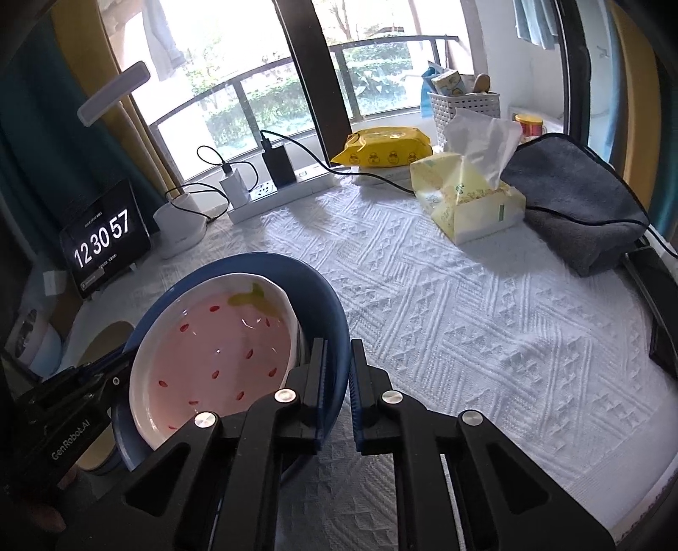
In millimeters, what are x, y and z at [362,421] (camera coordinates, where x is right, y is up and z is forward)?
(8, -44, 70)

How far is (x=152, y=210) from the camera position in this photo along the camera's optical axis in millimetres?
436

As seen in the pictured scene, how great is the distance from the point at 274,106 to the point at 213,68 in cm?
57.2

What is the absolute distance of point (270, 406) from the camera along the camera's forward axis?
71 mm

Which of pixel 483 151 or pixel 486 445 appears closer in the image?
pixel 486 445

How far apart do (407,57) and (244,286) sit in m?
2.154

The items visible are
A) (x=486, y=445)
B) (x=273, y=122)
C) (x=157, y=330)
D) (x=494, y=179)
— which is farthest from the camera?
(x=273, y=122)

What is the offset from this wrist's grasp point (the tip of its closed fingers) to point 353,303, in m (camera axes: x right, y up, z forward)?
(0.015, 0.013, 0.098)

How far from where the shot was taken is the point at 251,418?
6.6 centimetres

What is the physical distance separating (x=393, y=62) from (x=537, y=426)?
2164 millimetres

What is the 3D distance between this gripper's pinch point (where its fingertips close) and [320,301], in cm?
2.6

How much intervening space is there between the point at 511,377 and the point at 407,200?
0.250 metres

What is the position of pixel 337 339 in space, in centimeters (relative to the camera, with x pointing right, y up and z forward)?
(0.1, -2.7, 11.1)

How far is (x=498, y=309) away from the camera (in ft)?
0.582

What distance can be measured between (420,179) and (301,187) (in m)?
0.194

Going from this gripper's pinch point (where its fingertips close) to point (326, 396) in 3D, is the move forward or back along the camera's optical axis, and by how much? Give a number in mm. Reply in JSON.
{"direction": "back", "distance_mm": 33}

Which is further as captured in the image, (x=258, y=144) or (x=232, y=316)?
(x=258, y=144)

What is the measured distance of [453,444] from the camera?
0.060 m

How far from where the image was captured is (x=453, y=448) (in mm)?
60

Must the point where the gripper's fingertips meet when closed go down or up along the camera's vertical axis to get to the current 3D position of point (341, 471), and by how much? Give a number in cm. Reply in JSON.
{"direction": "down", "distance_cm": 8.6}

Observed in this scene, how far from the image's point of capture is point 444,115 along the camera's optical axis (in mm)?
328

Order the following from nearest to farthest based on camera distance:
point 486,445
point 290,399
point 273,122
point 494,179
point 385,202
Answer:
point 486,445 < point 290,399 < point 494,179 < point 385,202 < point 273,122

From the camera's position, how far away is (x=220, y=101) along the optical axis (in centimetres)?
143.3

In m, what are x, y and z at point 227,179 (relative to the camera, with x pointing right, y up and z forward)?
(-0.169, 0.153, 0.364)

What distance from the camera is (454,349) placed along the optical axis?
0.557 feet

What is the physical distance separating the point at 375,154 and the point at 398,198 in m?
0.079

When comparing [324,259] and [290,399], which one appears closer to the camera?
[290,399]
